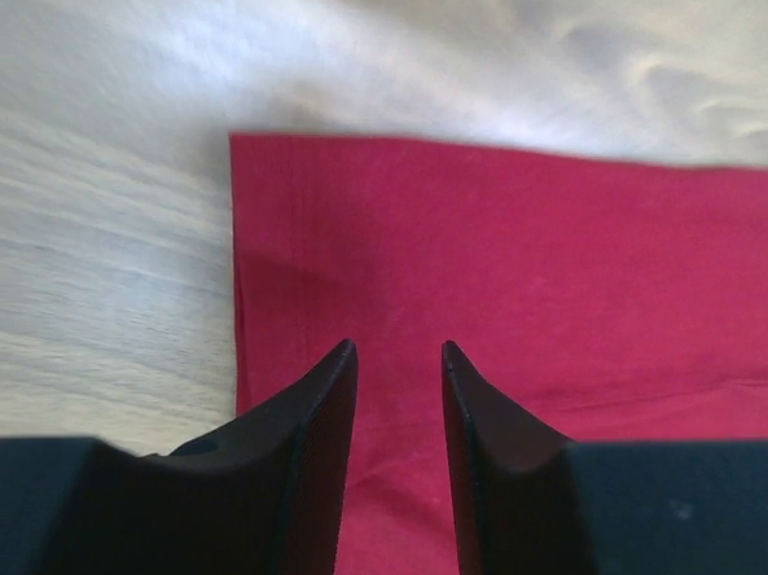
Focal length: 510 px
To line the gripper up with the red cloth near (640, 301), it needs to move 10.0 centimeters right.
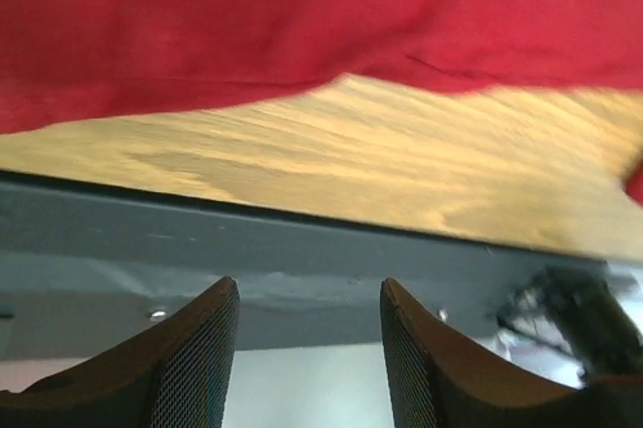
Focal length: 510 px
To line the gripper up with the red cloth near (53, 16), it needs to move 7.1 centimeters left.
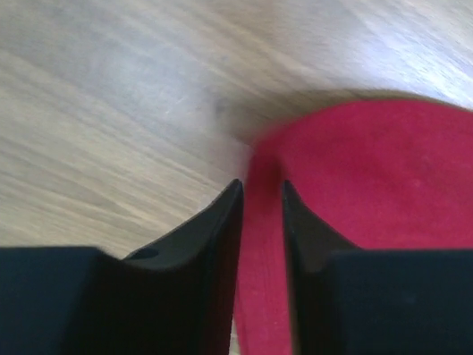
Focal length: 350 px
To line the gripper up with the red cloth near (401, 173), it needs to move 7.8 centimeters right.
